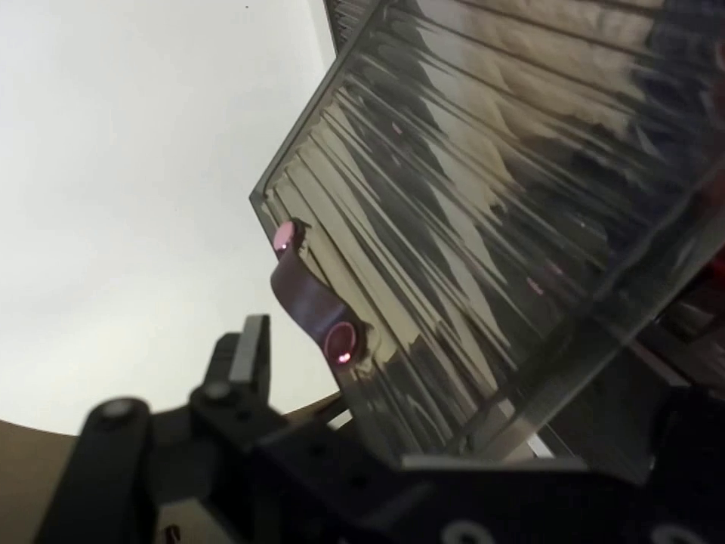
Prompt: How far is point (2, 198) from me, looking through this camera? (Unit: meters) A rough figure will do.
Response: 0.56 m.

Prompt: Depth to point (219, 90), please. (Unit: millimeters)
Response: 583 mm.

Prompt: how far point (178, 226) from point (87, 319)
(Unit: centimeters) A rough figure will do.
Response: 17 cm.

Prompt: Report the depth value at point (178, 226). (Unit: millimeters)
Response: 653 mm.

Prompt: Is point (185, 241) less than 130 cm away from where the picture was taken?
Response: Yes.

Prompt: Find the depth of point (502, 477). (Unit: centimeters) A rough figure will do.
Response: 10 cm.

